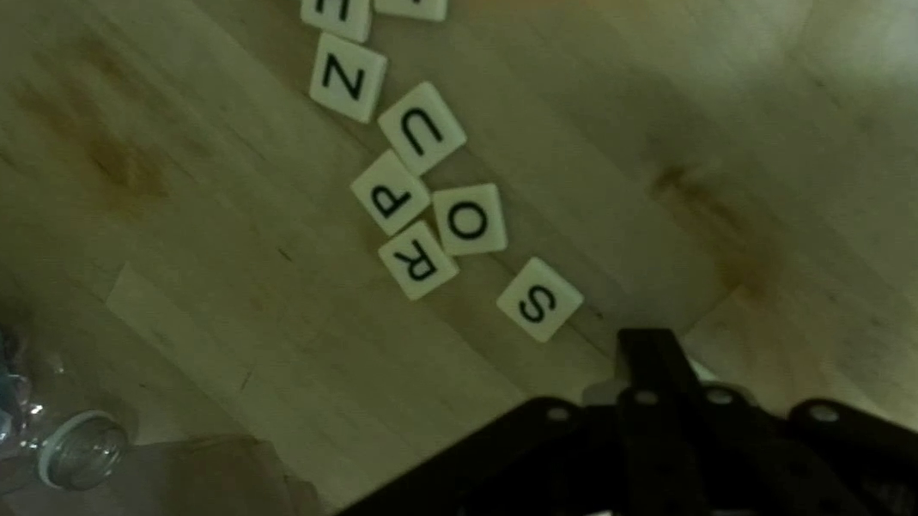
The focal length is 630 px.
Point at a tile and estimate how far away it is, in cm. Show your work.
Position in the image: (541, 299)
Edge pixels: (514, 279), (565, 322)
Size in the image = √((565 - 514)² + (322 - 279)²) = 67 px
True size ≈ 1.9 cm
Depth = focal length · true size / size in the image = 630 · 1.9 / 67 = 17.9 cm
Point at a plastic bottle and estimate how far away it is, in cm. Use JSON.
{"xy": [48, 440], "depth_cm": 21.4}
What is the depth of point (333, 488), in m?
0.233
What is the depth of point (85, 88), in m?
0.200
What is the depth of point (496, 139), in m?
0.167
